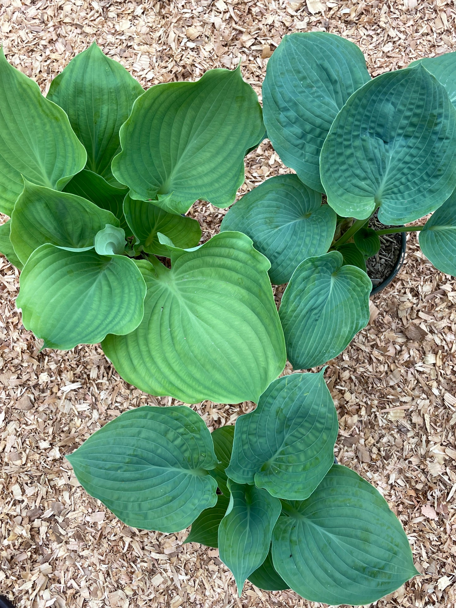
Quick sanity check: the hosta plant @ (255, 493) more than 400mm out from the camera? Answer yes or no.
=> Yes
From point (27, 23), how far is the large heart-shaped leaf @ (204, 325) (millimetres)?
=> Approximately 607mm
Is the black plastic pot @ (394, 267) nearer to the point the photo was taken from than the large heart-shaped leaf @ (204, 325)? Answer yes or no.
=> No
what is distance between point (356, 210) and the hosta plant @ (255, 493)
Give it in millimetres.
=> Approximately 339mm
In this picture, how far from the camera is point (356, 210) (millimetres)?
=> Approximately 698mm
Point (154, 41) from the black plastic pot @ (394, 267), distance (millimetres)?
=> Approximately 497mm
